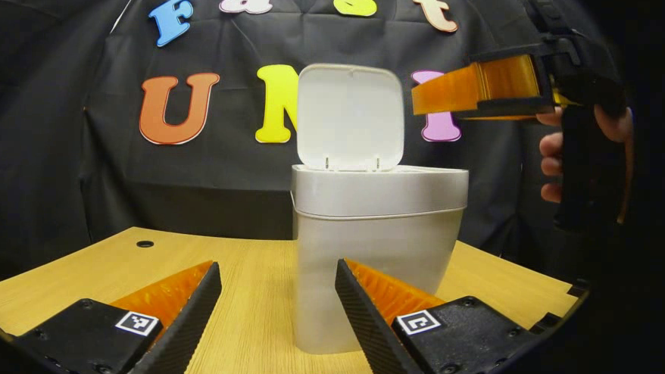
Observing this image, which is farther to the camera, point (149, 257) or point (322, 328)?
point (149, 257)

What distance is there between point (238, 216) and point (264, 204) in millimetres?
96

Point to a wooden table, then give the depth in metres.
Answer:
(248,310), 0.363 metres

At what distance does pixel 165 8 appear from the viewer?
1.899ft

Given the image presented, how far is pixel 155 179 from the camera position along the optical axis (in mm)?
664

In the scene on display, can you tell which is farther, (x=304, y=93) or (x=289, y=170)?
(x=289, y=170)

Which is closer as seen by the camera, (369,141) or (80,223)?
(369,141)

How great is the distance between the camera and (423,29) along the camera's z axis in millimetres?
747

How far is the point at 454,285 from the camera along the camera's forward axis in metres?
0.46

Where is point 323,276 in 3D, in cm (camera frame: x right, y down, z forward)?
(-0.5, 10.4, 23.2)

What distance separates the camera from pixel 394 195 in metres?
0.22

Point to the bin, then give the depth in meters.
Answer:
(379, 250), 0.232 meters

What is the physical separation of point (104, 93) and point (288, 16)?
2.680 feet

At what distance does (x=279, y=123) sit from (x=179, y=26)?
0.67 metres

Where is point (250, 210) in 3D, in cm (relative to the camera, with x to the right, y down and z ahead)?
(-25.8, 8.7, 73.7)

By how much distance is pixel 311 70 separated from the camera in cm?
35.6

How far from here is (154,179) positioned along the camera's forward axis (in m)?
0.66

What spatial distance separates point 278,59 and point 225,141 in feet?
1.24

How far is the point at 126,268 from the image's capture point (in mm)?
380
